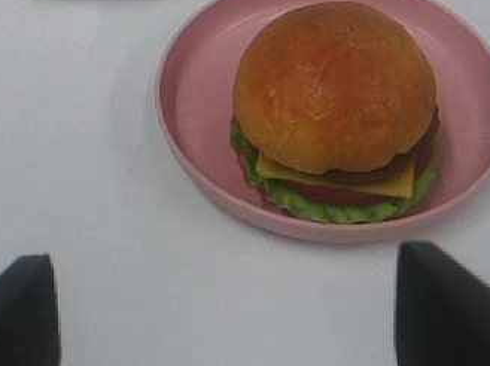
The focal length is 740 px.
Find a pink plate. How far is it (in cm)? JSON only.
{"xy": [201, 61], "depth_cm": 48.3}
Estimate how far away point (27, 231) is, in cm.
41.3
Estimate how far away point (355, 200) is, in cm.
37.9
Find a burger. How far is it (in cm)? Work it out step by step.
Position in the image: (337, 125)
Endpoints: (335, 2), (335, 222)
Size in the image = 222 - 2 = 220 px
Real size ~ 11.3 cm
Distance from the camera = focal length * real size / size in the image = 740 * 11.3 / 220 = 38.0 cm
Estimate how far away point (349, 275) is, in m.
0.391
